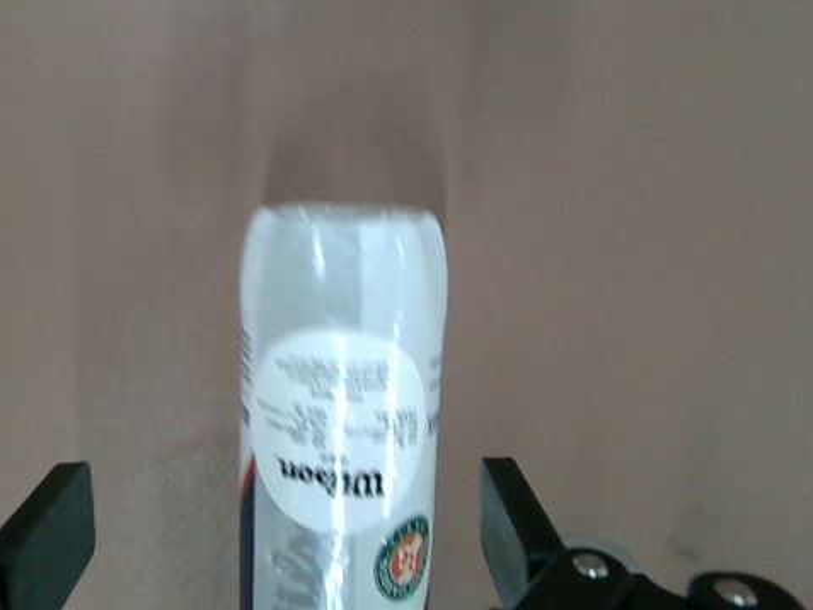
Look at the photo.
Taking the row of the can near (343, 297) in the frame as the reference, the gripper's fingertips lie below it.
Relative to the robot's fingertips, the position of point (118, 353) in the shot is higher.
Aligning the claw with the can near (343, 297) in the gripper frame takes 16 millimeters to the right and 33 millimeters up.
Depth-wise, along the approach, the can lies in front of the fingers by 52 millimeters.
